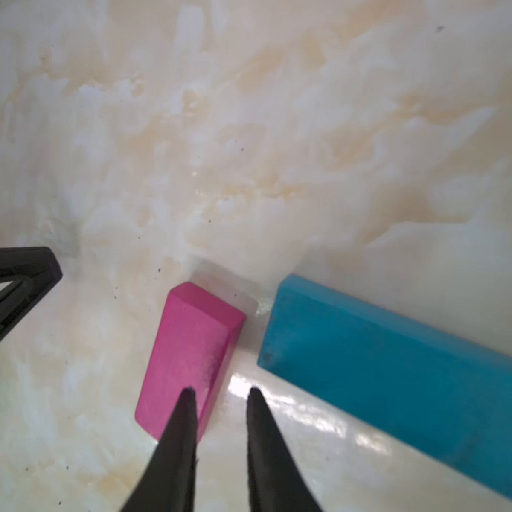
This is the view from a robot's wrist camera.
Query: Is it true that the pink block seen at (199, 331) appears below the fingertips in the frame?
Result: no
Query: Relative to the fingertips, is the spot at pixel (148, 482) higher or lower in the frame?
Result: lower
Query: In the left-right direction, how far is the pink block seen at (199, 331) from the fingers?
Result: left: 1.1 centimetres
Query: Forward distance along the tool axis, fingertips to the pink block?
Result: 1.6 centimetres
